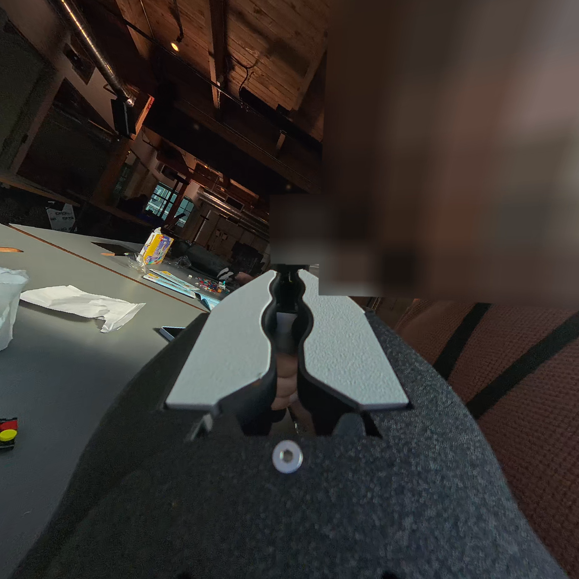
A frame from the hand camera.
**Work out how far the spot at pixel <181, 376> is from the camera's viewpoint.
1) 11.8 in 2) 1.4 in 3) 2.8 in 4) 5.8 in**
3)

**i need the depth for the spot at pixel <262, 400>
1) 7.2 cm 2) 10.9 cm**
1)

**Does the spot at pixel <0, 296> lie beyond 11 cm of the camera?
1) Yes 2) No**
1)

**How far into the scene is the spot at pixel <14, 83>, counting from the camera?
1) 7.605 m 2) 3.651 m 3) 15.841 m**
2)

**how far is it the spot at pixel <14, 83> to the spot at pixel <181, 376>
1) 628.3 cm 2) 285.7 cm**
1)

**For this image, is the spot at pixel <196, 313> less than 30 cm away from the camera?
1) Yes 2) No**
2)

